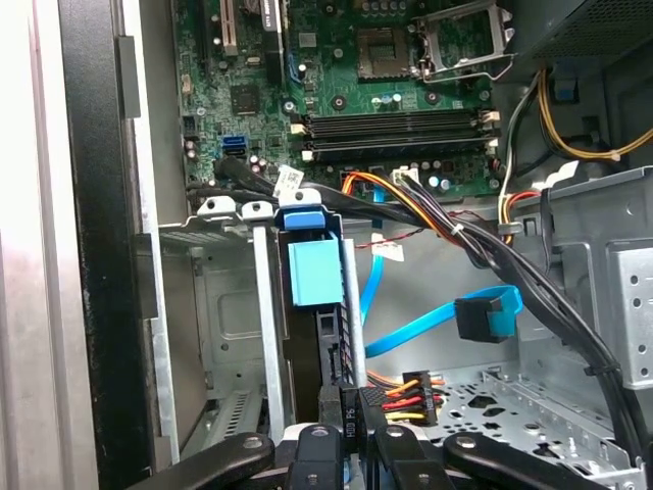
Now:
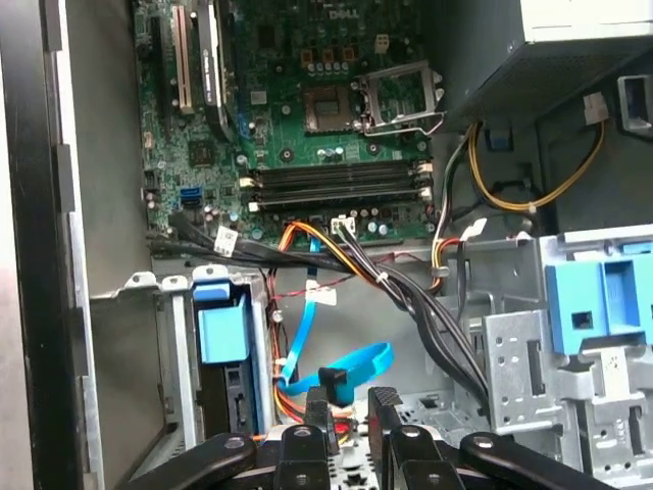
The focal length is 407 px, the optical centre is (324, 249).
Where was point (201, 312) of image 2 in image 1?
[291, 245]
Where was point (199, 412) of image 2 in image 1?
[286, 366]
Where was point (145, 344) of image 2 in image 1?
[186, 309]
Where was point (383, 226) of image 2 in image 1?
[445, 180]
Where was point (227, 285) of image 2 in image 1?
[320, 212]
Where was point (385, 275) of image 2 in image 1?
[460, 226]
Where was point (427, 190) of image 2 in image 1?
[495, 140]
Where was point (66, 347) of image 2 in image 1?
[134, 280]
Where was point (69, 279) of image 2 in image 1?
[135, 199]
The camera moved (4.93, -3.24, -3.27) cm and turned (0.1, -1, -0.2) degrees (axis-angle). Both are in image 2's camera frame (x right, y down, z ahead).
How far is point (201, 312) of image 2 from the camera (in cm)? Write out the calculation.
In image 1: (291, 245)
Lens distortion: small
Corrected for the turn = (291, 245) rotated by (-0.1, 1, 0.2) degrees = (298, 246)
Parallax in x = 298 - 201 = 97 px
Pixels from centre = 298 - 324 = -26 px
Depth = (focal length · move right - pixels from centre · move ahead) / parallax = (407 · 4.93 - (-26) · (-3.27)) / 97 = (2006.51 - 85.02) / 97 = 1921.49 / 97 = 19.8 cm
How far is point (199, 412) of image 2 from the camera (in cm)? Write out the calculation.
In image 1: (286, 366)
Lens distortion: small
Corrected for the turn = (286, 366) rotated by (-0.1, 1, 0.2) degrees = (293, 366)
Parallax in x = 293 - 199 = 94 px
Pixels from centre = 293 - 324 = -31 px
Depth = (focal length · move right - pixels from centre · move ahead) / parallax = (407 · 4.93 - (-31) · (-3.27)) / 94 = (2006.51 - 101.37) / 94 = 1905.14 / 94 = 20.3 cm
